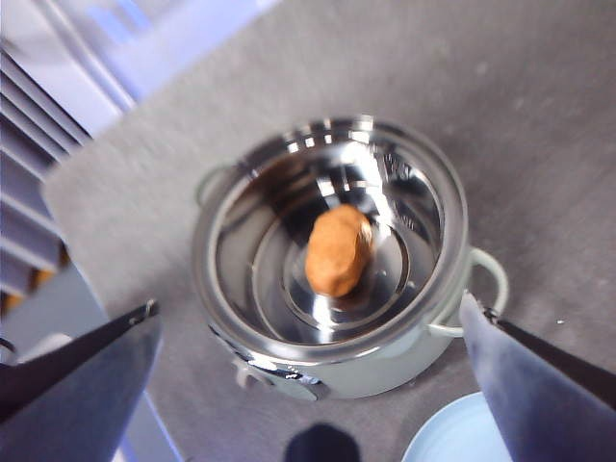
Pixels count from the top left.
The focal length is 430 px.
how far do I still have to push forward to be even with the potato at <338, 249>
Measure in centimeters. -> The potato at <338, 249>: 24 cm.
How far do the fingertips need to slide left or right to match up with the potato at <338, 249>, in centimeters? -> From here, 2 cm right.
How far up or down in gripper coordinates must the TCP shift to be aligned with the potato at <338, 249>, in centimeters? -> Move 8 cm down.
